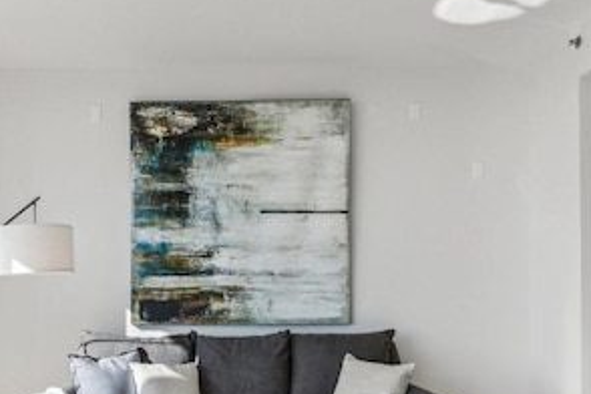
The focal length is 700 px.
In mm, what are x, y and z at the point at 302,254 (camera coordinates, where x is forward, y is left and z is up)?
(4597, -41, -382)

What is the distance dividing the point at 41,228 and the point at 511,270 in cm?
299

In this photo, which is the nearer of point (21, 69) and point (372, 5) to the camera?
point (372, 5)

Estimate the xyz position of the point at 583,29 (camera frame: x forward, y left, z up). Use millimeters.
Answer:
(4099, -1583, 910)

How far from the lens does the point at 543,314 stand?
452 cm

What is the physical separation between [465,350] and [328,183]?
4.67ft

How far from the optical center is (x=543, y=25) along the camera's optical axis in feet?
13.5

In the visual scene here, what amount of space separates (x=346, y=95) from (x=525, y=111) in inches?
46.5

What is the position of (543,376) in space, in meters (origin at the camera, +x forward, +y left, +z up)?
(4.49, -1.58, -1.16)

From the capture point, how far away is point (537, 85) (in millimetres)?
4803

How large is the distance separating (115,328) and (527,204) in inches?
112

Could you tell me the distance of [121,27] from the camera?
4029 mm

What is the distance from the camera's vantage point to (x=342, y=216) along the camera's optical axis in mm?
4631

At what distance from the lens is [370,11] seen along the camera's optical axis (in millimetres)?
3864

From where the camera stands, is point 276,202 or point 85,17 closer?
point 85,17

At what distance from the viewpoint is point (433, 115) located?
15.8 ft

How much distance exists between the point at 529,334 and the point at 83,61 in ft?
11.3

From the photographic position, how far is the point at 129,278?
15.0ft

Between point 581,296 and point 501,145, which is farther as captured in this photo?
point 501,145

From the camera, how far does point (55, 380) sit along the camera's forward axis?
4509mm

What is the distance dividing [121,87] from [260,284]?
1.61 m
